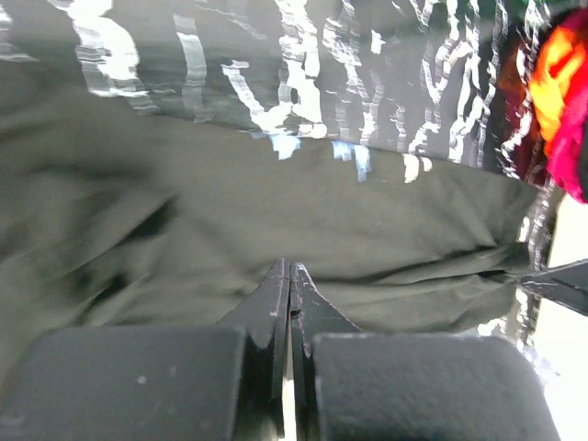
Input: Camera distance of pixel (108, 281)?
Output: 23.1 cm
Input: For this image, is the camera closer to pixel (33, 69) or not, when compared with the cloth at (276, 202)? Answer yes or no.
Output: yes
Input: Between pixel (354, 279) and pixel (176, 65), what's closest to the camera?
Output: pixel (176, 65)
